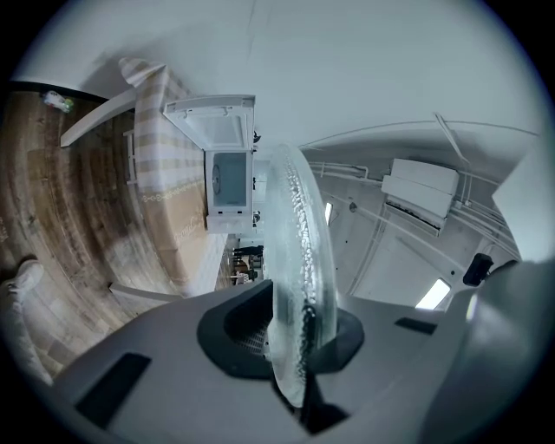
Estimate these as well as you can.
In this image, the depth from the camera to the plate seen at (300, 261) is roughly 80 mm.
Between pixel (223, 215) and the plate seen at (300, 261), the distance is 631 mm.
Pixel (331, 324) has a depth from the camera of 60 mm.
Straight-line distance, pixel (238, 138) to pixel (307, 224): 523 mm.
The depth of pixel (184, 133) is 351 mm.
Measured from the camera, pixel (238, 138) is 453 mm away.
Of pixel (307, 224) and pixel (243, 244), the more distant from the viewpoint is pixel (243, 244).
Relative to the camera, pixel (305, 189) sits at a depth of 88 mm.
